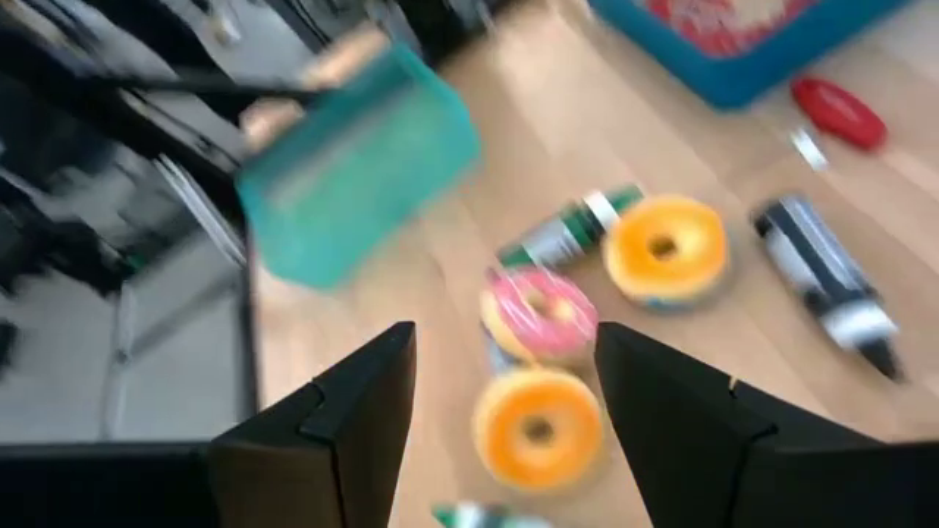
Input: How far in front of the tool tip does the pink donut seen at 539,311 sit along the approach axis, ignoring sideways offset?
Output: Approximately 20.9 cm.
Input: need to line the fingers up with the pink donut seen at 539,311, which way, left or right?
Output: From what I can see, right.
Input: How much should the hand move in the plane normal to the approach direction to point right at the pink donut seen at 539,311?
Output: You'd move 4.0 cm right and 9.7 cm down.
